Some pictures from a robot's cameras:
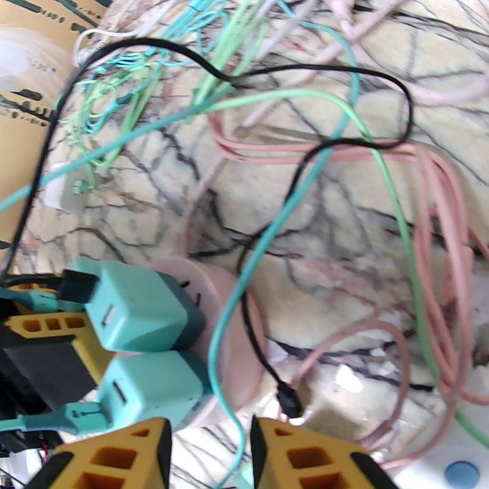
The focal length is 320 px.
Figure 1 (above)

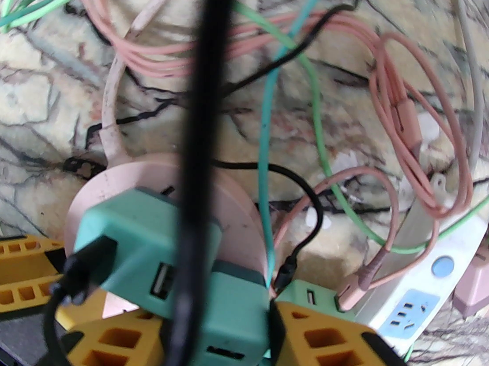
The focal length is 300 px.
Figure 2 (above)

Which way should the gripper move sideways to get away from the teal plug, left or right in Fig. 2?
right
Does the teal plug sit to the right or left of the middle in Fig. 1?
left
